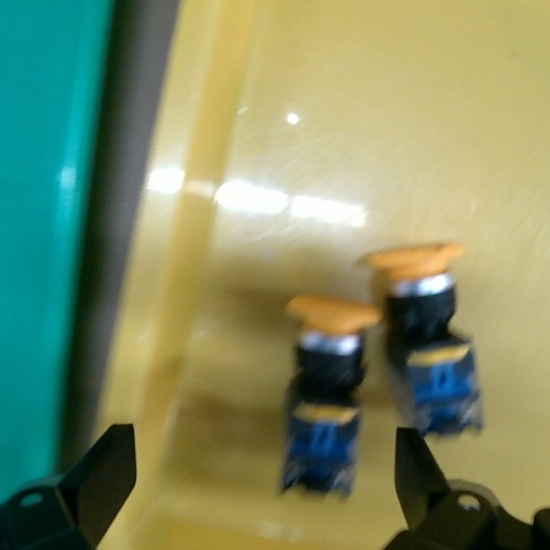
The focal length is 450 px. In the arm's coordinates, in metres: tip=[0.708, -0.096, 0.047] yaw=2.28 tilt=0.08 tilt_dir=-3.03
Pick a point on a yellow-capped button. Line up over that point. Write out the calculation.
Yellow-capped button: pixel (330, 315)
Going straight down, the gripper lands at: (270, 398)
Error right in the picture ~ 0.025 m
Error up in the picture ~ 0.043 m
Picture right, in the arm's axes = (cos(yaw), sin(yaw)) = (cos(2.28), sin(2.28)) = (-0.651, 0.759)
Picture up, in the arm's axes = (-sin(yaw), cos(yaw)) = (-0.759, -0.651)
Move = error right * picture right + error up * picture up = 0.025 * (-0.651, 0.759) + 0.043 * (-0.759, -0.651) = (-0.049, -0.009) m
Target = tip + move = (0.708, -0.096) + (-0.049, -0.009) = (0.659, -0.105) m
Distance to move = sqrt((-0.049)**2 + (-0.009)**2) = 0.050 m
Lined up before moving (within 0.02 m)? 0.050 >= 0.02, so no
